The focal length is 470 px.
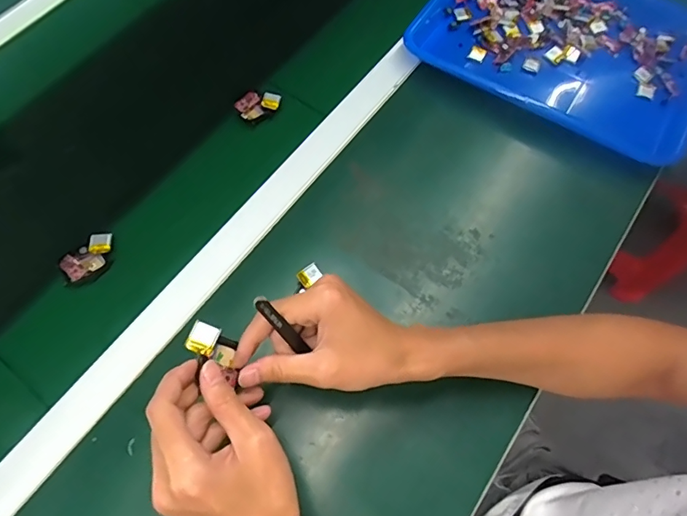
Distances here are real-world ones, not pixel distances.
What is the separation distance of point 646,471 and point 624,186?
34.12 inches

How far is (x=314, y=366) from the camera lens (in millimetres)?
332

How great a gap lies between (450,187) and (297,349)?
0.260 m

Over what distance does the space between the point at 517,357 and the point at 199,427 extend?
0.246 m

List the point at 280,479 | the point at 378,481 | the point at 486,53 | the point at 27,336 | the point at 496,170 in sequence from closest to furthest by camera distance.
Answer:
1. the point at 280,479
2. the point at 378,481
3. the point at 27,336
4. the point at 496,170
5. the point at 486,53

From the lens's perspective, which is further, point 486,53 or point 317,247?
point 486,53

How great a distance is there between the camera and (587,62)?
0.579 metres

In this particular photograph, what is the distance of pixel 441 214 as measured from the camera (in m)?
0.492

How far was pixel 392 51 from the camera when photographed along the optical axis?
56.5 centimetres

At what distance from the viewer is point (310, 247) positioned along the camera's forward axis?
0.474m

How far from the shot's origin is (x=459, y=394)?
40.8 cm

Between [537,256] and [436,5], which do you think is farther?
[436,5]

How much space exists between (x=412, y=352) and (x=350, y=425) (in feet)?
0.341

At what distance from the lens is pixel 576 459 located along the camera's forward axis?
1106mm

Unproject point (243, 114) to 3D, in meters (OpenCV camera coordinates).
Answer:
(-0.115, -0.165, 0.537)

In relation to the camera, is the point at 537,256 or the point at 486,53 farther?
the point at 486,53

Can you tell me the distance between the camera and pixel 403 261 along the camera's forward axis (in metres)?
0.472

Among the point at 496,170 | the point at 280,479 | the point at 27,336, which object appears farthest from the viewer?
the point at 496,170

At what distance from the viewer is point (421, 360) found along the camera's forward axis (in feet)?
1.144

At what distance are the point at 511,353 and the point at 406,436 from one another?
116 mm

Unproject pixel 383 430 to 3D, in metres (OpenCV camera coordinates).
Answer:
(0.035, 0.150, 0.403)

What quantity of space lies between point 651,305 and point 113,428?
1.406m

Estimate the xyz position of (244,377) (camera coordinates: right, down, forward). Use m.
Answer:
(-0.074, 0.090, 0.345)
